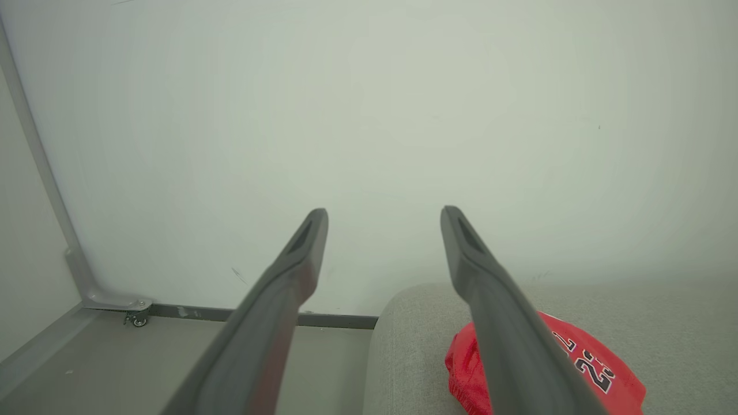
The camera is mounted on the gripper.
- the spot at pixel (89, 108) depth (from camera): 669 millimeters
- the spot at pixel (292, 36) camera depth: 570 millimeters
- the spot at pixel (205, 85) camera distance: 629 millimeters
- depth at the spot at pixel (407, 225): 731 millimeters
